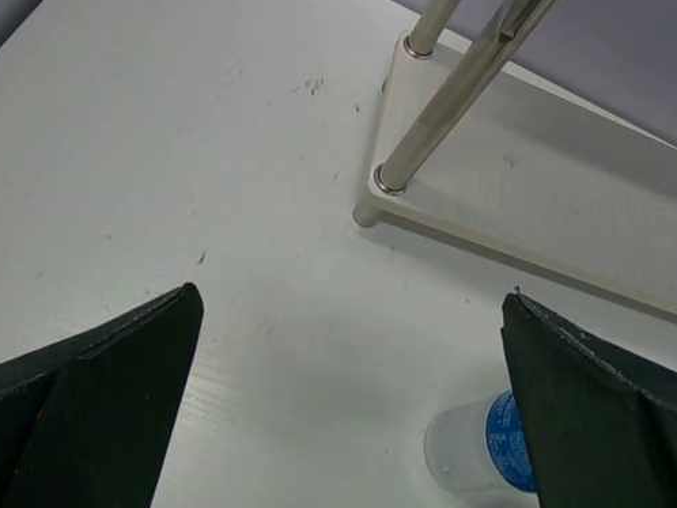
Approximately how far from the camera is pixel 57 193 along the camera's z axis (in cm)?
41.8

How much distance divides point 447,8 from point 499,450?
0.358 m

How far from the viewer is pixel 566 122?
0.526 metres

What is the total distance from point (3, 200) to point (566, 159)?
1.589ft

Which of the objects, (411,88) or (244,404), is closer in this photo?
(244,404)

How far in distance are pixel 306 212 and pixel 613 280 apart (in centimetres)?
28.3

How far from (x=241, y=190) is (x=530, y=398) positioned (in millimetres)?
377

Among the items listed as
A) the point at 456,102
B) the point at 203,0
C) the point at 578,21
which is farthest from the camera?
the point at 578,21

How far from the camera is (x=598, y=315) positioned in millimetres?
526

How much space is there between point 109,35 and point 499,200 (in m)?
0.380

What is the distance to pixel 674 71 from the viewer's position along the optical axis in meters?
0.578

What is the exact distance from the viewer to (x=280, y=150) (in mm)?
491

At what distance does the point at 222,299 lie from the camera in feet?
1.388

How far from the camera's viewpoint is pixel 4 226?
1.306 ft

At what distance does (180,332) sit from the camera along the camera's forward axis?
13.8 centimetres

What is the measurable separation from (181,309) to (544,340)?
88 millimetres

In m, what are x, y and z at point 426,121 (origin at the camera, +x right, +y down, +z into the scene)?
(0.059, -0.090, 0.355)

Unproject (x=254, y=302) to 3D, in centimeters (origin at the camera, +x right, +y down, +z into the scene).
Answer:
(-6.6, 3.8, 43.0)

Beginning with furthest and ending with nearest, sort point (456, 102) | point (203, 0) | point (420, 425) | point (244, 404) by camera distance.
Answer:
point (203, 0) > point (420, 425) > point (244, 404) > point (456, 102)

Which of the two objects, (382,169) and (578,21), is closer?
(382,169)

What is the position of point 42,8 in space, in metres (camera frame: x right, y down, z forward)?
(-0.261, -0.217, 0.475)

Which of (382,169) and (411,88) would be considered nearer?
(382,169)

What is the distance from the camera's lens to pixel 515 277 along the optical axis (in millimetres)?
513
